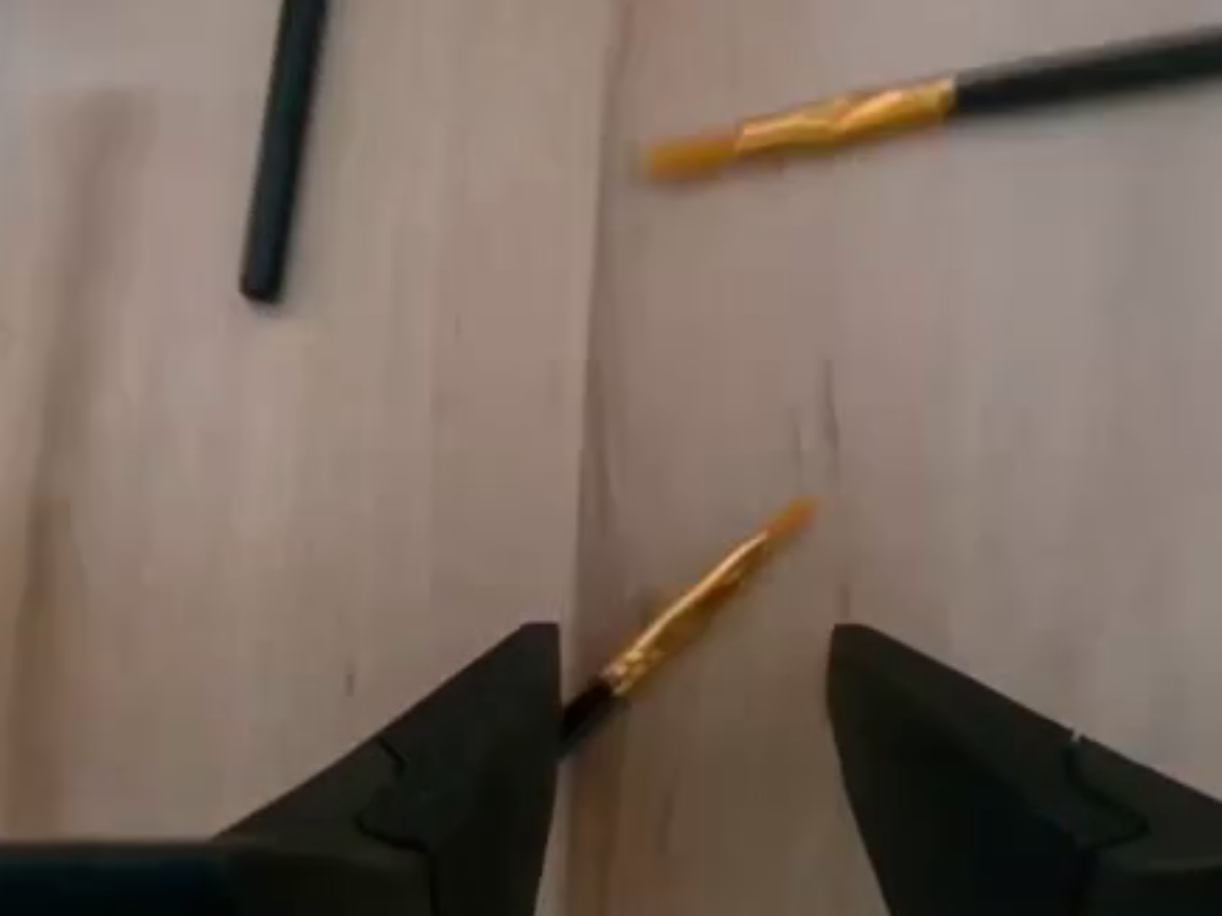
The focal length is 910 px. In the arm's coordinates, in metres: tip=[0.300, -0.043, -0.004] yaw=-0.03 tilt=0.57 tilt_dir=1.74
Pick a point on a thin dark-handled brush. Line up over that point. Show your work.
Thin dark-handled brush: pixel (1167, 60)
Where the gripper would land: (702, 673)
Offset right in the picture ≈ 0.062 m
Offset up in the picture ≈ 0.077 m
Picture right, in the arm's axes = (cos(yaw), sin(yaw)) = (cos(-0.03), sin(-0.03)) = (1.000, -0.030)
Picture up, in the arm's axes = (-sin(yaw), cos(yaw)) = (0.030, 1.000)
Move = offset right × picture right + offset up × picture up = 0.062 × (1.000, -0.030) + 0.077 × (0.030, 1.000) = (0.064, 0.075) m
Goal = tip + move = (0.300, -0.043) + (0.064, 0.075) = (0.364, 0.032) m
Length of the move = √(0.064² + 0.075²) = 0.099 m
Lined up already (within 0.02 m)? 0.099 ≥ 0.02, so no
